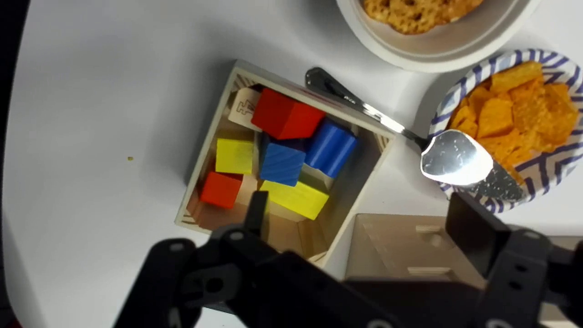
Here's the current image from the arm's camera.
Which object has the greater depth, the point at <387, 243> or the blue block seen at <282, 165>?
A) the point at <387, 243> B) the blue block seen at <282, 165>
A
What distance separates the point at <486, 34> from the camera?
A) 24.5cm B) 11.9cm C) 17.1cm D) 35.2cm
A
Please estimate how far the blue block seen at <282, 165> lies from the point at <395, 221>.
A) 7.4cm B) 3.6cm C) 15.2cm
C
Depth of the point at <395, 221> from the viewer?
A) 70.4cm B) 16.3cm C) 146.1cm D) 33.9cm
D
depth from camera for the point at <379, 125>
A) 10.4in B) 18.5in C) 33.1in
A
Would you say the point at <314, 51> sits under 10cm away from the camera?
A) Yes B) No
B
